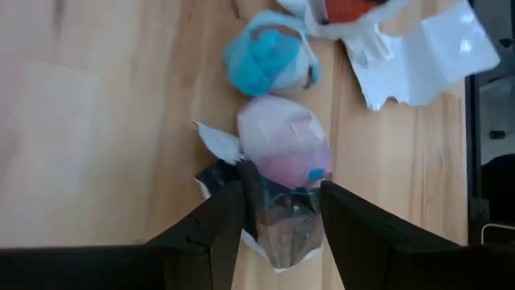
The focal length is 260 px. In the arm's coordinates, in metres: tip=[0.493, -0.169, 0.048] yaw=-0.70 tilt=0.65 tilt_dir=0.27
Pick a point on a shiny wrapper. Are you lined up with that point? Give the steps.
Shiny wrapper: at (285, 225)
Spot straight below the gripper: (280, 193)
Offset right in the image ≈ 0.004 m
Offset up in the image ≈ -0.014 m
Image right, in the arm's axes = (cos(yaw), sin(yaw)) = (cos(-0.70), sin(-0.70)) = (0.765, -0.644)
Image up, in the arm's axes = (-sin(yaw), cos(yaw)) = (0.644, 0.765)
Move = offset right × image right + offset up × image up = 0.004 × (0.765, -0.644) + (-0.014) × (0.644, 0.765) = (-0.006, -0.013) m
Target = tip + move = (0.493, -0.169) + (-0.006, -0.013) = (0.487, -0.182) m
Distance to move = √((-0.006)² + (-0.013)²) = 0.014 m
Lined up (within 0.02 m)? 0.014 < 0.02, so yes
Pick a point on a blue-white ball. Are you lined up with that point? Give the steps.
Blue-white ball: at (265, 56)
Spot straight below the gripper: (280, 193)
Offset right in the image ≈ -0.004 m
Offset up in the image ≈ 0.065 m
Image right, in the arm's axes = (cos(yaw), sin(yaw)) = (cos(-0.70), sin(-0.70)) = (0.765, -0.644)
Image up, in the arm's axes = (-sin(yaw), cos(yaw)) = (0.644, 0.765)
Move = offset right × image right + offset up × image up = -0.004 × (0.765, -0.644) + 0.065 × (0.644, 0.765) = (0.039, 0.052) m
Target = tip + move = (0.493, -0.169) + (0.039, 0.052) = (0.532, -0.117) m
Distance to move = √(0.039² + 0.052²) = 0.065 m
Lined up (within 0.02 m)? 0.065 ≥ 0.02, so no
